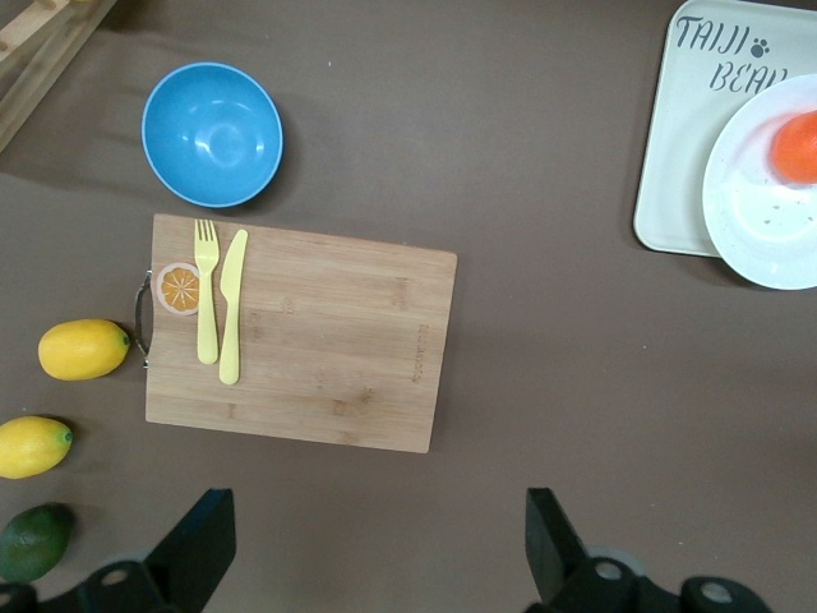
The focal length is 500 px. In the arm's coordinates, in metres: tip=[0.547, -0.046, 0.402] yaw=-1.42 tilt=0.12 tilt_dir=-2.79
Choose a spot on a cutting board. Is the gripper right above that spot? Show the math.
Cutting board: pixel (345, 316)
Spot straight below the gripper: (394, 294)
Error right in the picture: about -0.055 m
Error up in the picture: about -0.022 m
Picture right, in the arm's axes = (cos(yaw), sin(yaw)) = (cos(-1.42), sin(-1.42)) = (0.150, -0.989)
Picture up, in the arm's axes = (-sin(yaw), cos(yaw)) = (0.989, 0.150)
Move = error right * picture right + error up * picture up = -0.055 * (0.150, -0.989) + (-0.022) * (0.989, 0.150) = (-0.030, 0.051) m
Goal = tip + move = (0.547, -0.046) + (-0.030, 0.051) = (0.517, 0.005) m
Distance to move = sqrt((-0.030)^2 + 0.051^2) = 0.059 m
Lined up (within 0.02 m)? 0.059 >= 0.02, so no
